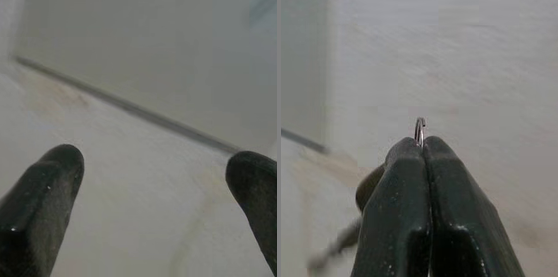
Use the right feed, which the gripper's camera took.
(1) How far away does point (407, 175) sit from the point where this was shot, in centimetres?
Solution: Around 6.7 centimeters
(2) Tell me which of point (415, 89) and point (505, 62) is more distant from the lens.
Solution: Point (415, 89)
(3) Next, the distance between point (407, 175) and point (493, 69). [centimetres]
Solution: Around 14.4 centimeters
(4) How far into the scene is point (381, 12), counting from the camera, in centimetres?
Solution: Around 20.6 centimeters
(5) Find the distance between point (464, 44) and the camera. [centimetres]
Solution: Around 18.9 centimeters
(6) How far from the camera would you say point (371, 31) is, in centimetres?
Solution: Around 21.4 centimeters
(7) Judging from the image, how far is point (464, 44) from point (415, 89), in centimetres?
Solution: Around 5.1 centimeters
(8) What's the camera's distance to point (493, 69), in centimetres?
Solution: Around 18.6 centimeters
